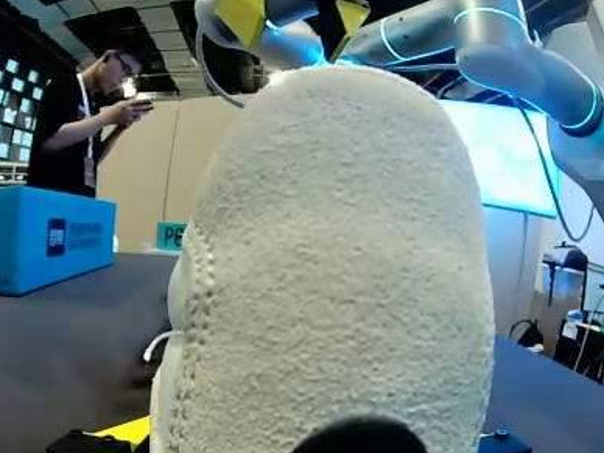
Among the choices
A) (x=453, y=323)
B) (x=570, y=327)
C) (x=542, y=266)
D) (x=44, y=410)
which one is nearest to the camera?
(x=453, y=323)

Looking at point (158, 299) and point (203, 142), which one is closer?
point (158, 299)

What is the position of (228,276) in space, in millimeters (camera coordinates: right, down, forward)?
(-14, 9, 60)

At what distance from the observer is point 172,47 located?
4.807 m

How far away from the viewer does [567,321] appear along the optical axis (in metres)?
1.760

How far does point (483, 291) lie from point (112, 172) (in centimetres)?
280.4

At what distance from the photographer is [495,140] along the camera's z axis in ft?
5.436

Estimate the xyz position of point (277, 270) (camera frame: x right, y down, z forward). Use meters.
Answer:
(-0.004, 0.008, 0.059)

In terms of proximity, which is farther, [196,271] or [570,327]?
[570,327]

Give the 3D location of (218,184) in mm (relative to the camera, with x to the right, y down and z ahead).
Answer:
(-17, -9, 67)

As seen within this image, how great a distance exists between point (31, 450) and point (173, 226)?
5.672 feet

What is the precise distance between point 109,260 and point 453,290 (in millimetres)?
722

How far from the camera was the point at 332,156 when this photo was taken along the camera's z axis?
0.065 metres

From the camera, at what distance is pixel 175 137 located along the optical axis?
2.367 metres

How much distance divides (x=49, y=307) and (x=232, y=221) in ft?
1.149

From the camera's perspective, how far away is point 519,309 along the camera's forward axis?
233.2 cm

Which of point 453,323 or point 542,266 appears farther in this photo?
point 542,266

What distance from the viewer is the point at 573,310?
200.9 centimetres

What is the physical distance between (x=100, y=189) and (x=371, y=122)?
2.815 meters

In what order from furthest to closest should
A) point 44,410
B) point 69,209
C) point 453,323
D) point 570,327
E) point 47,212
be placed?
1. point 570,327
2. point 69,209
3. point 47,212
4. point 44,410
5. point 453,323

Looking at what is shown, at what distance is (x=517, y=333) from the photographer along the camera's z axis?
2.211 meters

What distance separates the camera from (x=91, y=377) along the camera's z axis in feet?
0.520
